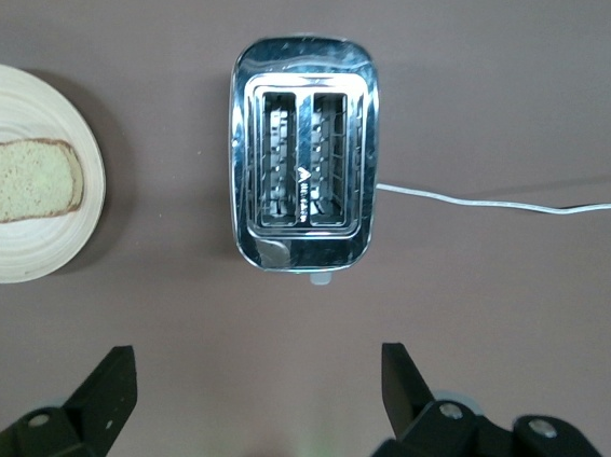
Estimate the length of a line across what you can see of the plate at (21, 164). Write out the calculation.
True size ≈ 29.2 cm
Endpoints: (21, 70), (21, 281)
Apparent size = 281 − 70 = 211 px
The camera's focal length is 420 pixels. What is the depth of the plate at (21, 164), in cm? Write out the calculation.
Depth = focal length × true size / apparent size = 420 × 29.2 / 211 = 58.1 cm
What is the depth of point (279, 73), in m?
0.419
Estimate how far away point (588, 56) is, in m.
0.606
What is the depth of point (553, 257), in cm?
65.3
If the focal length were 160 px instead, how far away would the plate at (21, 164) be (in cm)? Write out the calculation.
Depth = focal length × true size / apparent size = 160 × 29.2 / 211 = 22.1 cm
